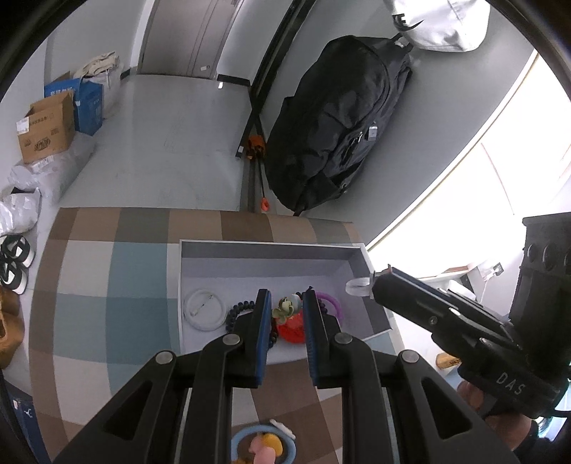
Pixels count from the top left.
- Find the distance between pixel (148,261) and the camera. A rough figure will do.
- 19cm.
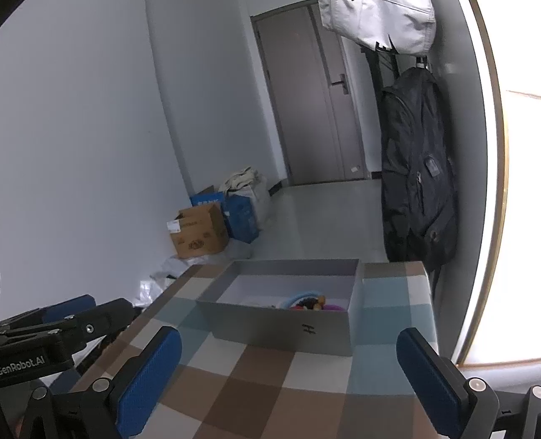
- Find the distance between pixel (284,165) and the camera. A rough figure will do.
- 272cm.
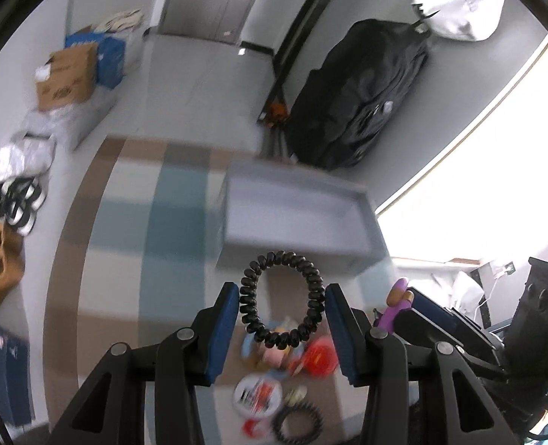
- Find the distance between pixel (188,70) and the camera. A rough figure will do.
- 123cm.
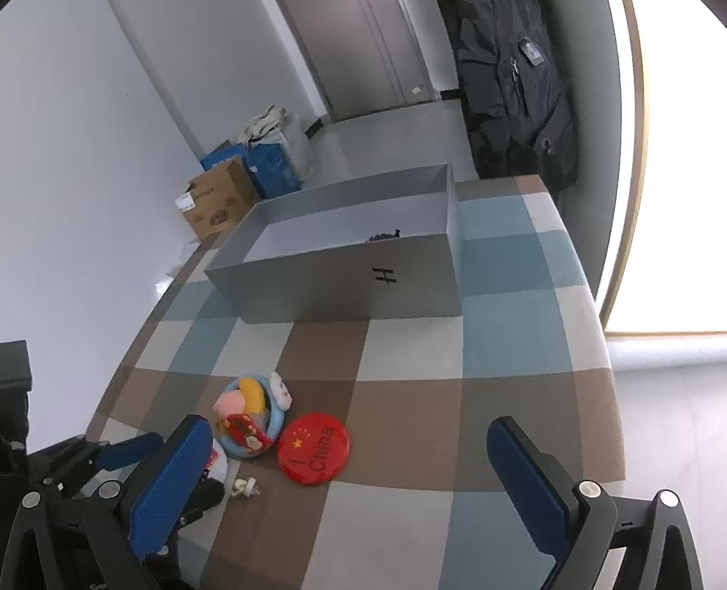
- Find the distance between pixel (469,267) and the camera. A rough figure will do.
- 23cm.
